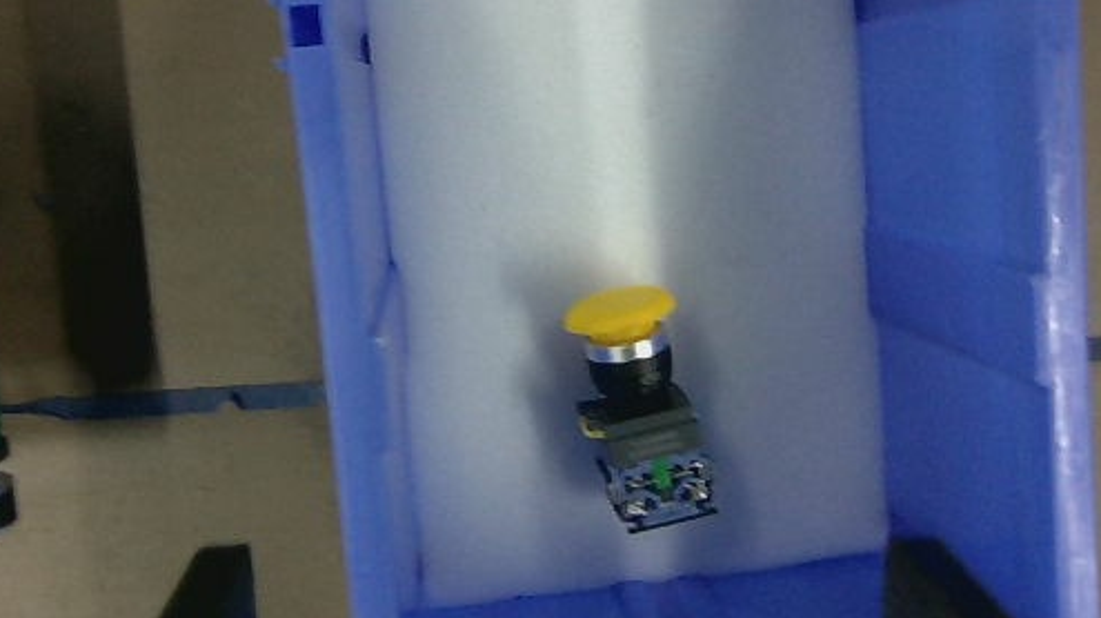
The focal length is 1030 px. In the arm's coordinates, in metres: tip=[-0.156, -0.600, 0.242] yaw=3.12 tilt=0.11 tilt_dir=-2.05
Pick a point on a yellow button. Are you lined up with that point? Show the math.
Yellow button: at (612, 316)
Where the gripper would land: (493, 348)
Offset right in the image ~ 0.041 m
Offset up in the image ~ 0.012 m
Image right, in the arm's axes = (cos(yaw), sin(yaw)) = (cos(3.12), sin(3.12)) = (-1.000, 0.022)
Image up, in the arm's axes = (-sin(yaw), cos(yaw)) = (-0.022, -1.000)
Move = offset right * image right + offset up * image up = 0.041 * (-1.000, 0.022) + 0.012 * (-0.022, -1.000) = (-0.041, -0.011) m
Target = tip + move = (-0.156, -0.600) + (-0.041, -0.011) = (-0.197, -0.611) m
Distance to move = sqrt((-0.041)**2 + (-0.011)**2) = 0.042 m
Lined up (within 0.02 m)? 0.042 >= 0.02, so no
